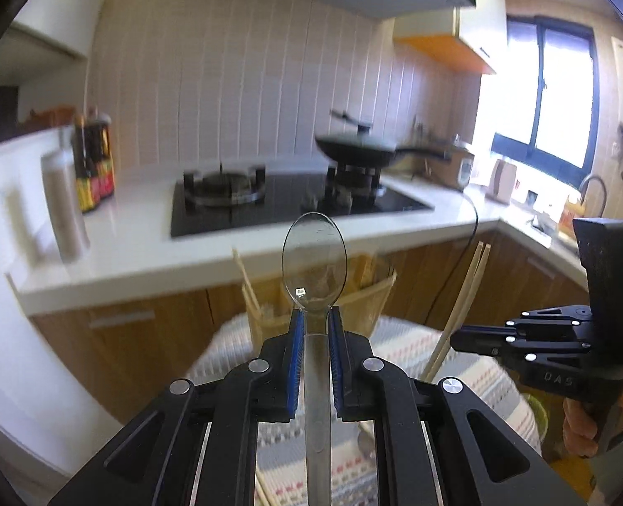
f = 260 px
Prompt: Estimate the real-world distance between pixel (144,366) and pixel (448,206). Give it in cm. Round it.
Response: Approximately 100cm

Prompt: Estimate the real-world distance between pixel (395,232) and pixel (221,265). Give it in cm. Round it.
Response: Approximately 37cm

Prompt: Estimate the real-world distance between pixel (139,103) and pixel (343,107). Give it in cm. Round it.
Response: Approximately 80cm

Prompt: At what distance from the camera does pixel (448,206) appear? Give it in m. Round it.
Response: Approximately 0.79m

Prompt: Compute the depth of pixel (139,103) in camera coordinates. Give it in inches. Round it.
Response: Approximately 24in

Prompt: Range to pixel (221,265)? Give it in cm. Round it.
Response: Approximately 39cm

